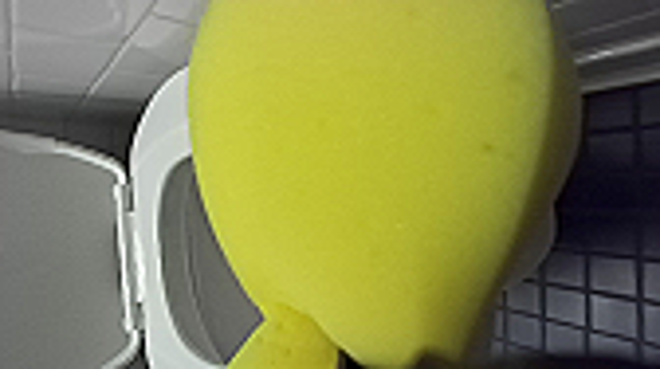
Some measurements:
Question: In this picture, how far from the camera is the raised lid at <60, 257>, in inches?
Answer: 17.8 in.

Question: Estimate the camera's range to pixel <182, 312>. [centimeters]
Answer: 43.3 cm.

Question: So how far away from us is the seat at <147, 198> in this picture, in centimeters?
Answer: 45.2 cm.

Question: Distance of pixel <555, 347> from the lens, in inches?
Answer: 18.3 in.

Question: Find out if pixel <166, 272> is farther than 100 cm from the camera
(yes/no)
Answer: No.

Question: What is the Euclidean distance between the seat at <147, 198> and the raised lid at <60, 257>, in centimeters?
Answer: 13.9 cm.

